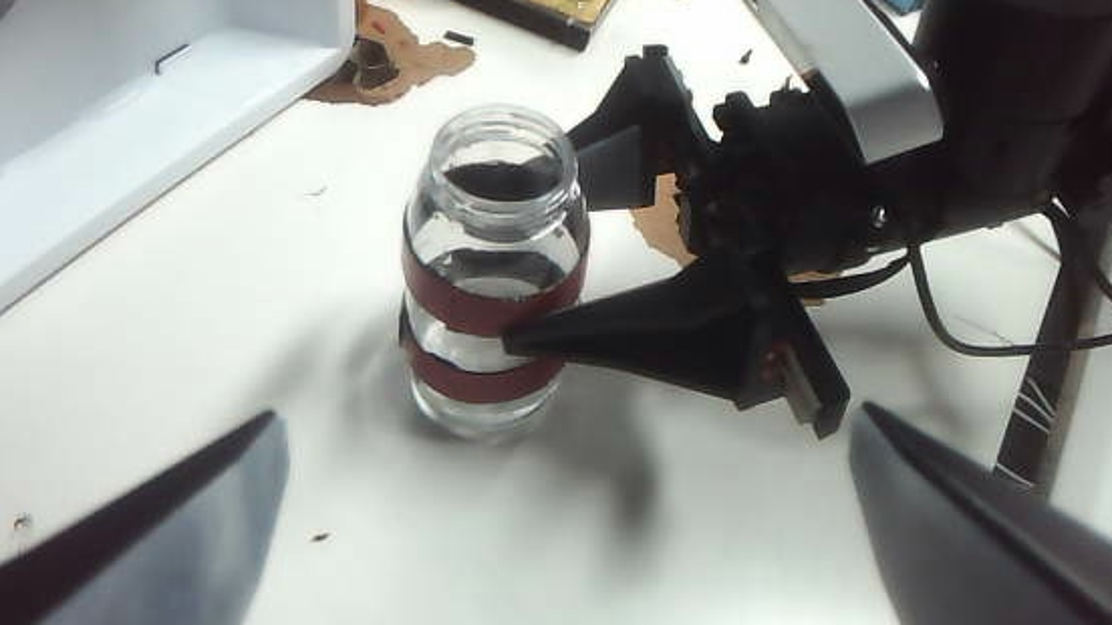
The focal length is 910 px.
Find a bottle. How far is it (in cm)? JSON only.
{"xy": [498, 226], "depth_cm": 26.7}
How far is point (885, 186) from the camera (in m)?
0.298
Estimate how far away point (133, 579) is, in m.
0.075
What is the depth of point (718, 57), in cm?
54.8
